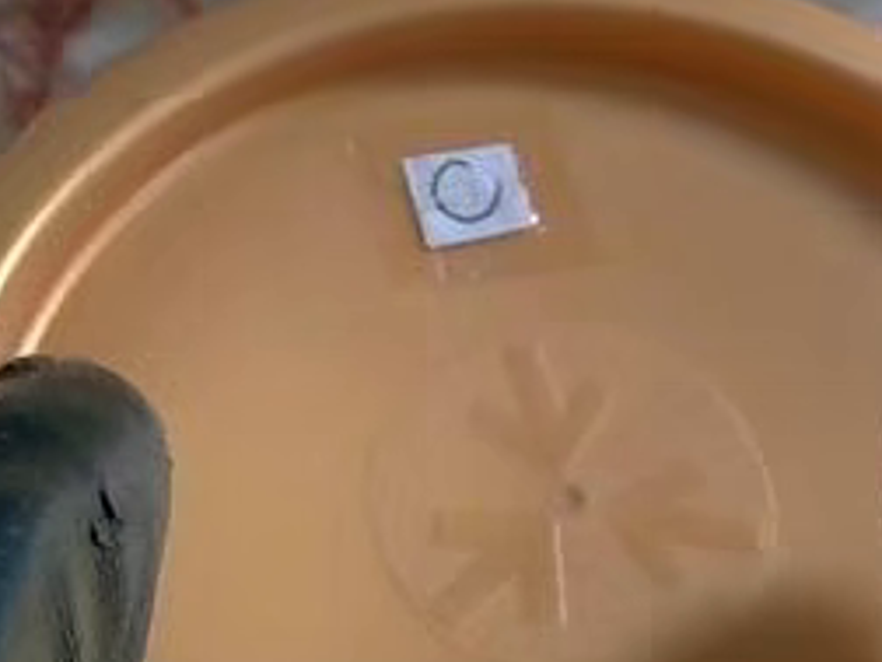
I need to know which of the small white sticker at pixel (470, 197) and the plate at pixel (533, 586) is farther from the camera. The more distant is the small white sticker.
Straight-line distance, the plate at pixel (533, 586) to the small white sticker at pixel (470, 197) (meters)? About 0.043 m, straight-line.
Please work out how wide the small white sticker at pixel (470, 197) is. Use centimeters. Probably around 1.2 cm.
